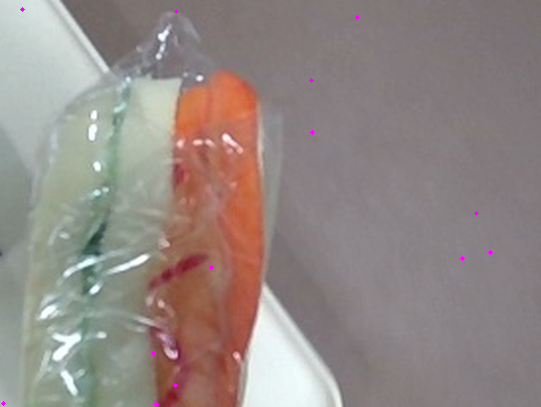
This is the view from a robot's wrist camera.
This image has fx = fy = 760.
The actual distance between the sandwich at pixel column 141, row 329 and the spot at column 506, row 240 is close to 0.27 m.
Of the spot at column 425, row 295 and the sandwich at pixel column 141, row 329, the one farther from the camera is the spot at column 425, row 295.
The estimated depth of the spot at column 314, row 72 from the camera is 0.37 m.
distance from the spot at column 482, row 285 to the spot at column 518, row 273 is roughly 0.02 m
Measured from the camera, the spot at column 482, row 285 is 0.38 m away.
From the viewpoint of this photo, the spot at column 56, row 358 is 0.14 m away.
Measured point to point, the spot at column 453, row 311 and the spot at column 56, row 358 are 0.27 m apart.
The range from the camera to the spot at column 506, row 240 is 0.38 m.
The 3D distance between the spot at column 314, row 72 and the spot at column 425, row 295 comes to 0.12 m.
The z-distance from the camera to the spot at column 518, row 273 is 0.38 m.
